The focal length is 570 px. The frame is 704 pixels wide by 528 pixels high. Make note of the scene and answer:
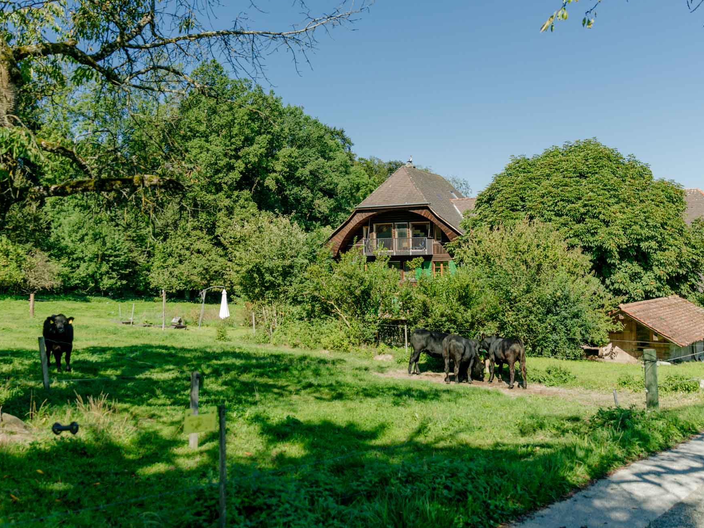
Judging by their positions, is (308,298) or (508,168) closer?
(308,298)

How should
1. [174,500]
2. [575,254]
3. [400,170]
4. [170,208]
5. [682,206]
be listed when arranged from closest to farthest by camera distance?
1. [174,500]
2. [170,208]
3. [575,254]
4. [682,206]
5. [400,170]

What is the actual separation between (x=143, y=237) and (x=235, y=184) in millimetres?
39230

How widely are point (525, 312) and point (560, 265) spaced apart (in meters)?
3.15

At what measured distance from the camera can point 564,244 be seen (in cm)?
2669

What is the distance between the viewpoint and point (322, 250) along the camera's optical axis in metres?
24.1

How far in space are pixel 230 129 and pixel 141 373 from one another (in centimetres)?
3517

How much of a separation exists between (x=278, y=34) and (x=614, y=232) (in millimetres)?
25526

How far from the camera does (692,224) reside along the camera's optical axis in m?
31.9

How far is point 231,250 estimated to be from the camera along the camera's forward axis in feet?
93.6

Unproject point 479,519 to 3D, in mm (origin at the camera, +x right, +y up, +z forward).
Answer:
(1204, -2459, 5743)

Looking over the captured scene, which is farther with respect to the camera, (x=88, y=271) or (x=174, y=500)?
(x=88, y=271)

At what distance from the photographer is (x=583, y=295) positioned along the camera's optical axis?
24.2 m

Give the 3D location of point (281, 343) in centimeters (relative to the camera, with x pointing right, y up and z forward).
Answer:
(-294, -323, 2300)

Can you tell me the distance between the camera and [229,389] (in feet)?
38.7

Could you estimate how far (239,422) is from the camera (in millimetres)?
9206

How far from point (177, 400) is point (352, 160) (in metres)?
64.9

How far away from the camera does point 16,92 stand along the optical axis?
7.01m

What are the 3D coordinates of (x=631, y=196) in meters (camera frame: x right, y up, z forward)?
(13.96, 3.46, 30.25)

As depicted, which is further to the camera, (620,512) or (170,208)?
(170,208)

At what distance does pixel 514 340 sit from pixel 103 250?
117 ft

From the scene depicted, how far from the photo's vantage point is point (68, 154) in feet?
24.5

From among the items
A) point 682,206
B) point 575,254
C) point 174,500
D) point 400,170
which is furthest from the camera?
point 400,170
